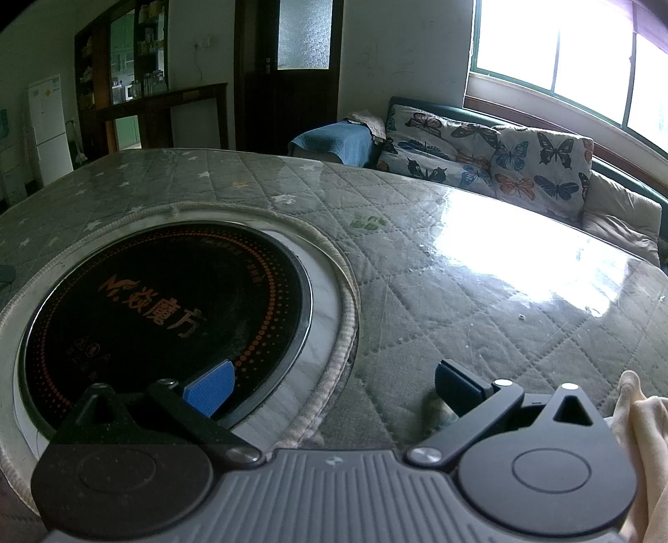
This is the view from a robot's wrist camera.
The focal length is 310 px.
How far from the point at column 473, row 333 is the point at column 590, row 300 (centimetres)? It's about 16.1 centimetres.
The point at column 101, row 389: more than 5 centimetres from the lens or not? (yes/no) yes
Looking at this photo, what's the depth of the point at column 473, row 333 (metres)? That's 0.191 metres.
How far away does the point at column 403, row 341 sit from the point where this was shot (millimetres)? Its depth is about 184 millimetres.
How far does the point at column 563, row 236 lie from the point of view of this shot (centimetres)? Roughly 32.5 centimetres from the viewpoint.
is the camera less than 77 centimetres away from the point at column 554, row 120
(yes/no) no
